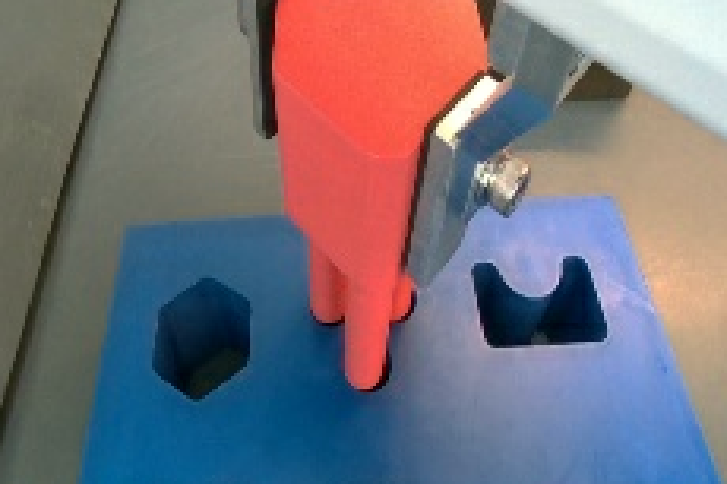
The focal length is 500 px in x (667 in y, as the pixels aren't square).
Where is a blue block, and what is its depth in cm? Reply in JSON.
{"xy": [535, 438], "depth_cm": 18.1}
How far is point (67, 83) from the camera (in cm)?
33.0
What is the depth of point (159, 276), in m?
0.217
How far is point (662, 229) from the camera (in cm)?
28.0
